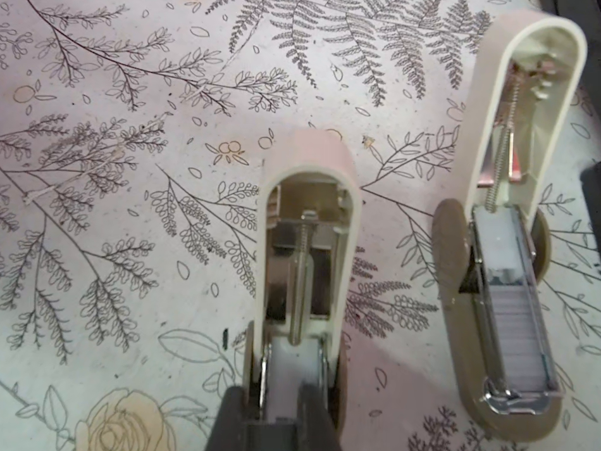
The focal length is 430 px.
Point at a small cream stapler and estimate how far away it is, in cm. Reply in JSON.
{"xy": [490, 257], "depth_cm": 13.1}
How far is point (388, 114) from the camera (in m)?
0.183
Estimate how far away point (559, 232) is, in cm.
15.7
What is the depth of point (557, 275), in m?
0.149
